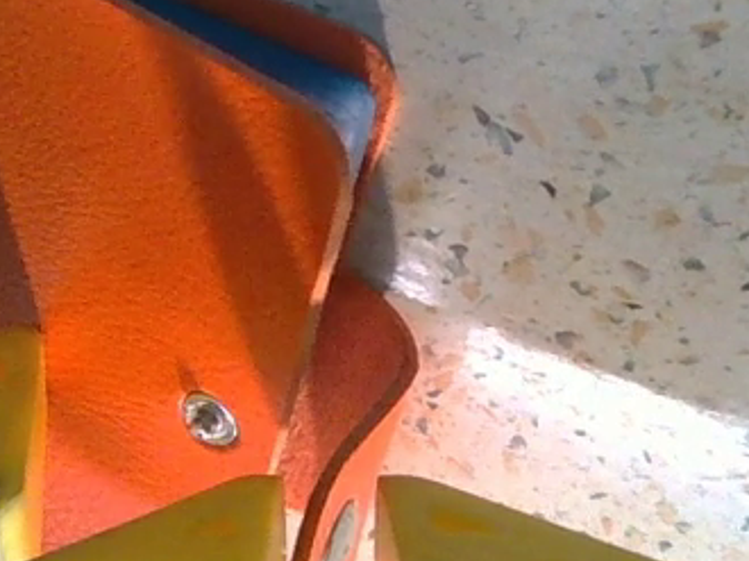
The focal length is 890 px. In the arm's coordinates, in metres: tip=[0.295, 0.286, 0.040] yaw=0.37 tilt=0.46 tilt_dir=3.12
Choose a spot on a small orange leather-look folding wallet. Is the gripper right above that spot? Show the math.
Small orange leather-look folding wallet: at (139, 141)
Spot straight below the gripper: (363, 473)
Error right in the picture ≈ -0.028 m
Error up in the picture ≈ 0.036 m
Picture right, in the arm's axes = (cos(yaw), sin(yaw)) = (cos(0.37), sin(0.37)) = (0.932, 0.362)
Picture up, in the arm's axes = (-sin(yaw), cos(yaw)) = (-0.362, 0.932)
Move = error right × picture right + error up × picture up = -0.028 × (0.932, 0.362) + 0.036 × (-0.362, 0.932) = (-0.039, 0.023) m
New position = tip + move = (0.295, 0.286) + (-0.039, 0.023) = (0.256, 0.309) m
Distance to move = √((-0.039)² + 0.023²) = 0.045 m
Lined up (within 0.02 m)? 0.045 ≥ 0.02, so no
